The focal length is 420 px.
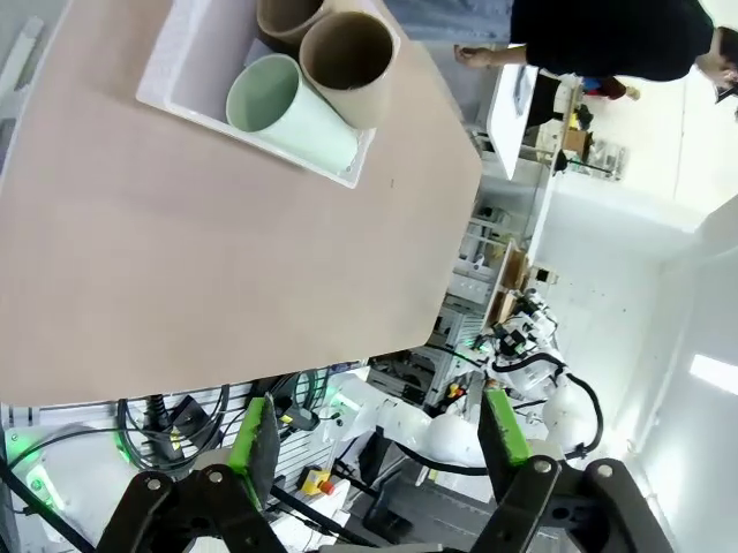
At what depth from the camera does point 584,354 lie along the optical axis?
468.2cm

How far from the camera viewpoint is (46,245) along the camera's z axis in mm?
265

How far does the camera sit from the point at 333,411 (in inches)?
43.24

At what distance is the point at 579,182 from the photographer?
440.1 cm

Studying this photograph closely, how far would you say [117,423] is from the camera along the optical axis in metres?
0.500

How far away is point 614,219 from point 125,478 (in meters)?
5.107

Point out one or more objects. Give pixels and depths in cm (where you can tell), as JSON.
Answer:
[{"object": "mint cup", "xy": [288, 110]}, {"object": "basket", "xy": [196, 63], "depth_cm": 33.2}]

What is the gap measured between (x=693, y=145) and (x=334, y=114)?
520.9 cm

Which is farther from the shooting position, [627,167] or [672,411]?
[627,167]

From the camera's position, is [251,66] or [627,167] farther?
[627,167]

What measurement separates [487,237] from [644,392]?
8.297ft

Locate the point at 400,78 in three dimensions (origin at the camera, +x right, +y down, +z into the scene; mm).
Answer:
(53, -335, 632)

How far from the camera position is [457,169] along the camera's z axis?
97.9 cm

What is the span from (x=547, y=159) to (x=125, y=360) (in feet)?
13.051

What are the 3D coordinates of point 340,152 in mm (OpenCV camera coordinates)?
(-31, -145, 453)

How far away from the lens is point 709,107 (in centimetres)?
343.6

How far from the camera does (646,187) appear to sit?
13.182 ft

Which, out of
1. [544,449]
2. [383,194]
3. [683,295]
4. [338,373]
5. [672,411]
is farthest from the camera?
[683,295]
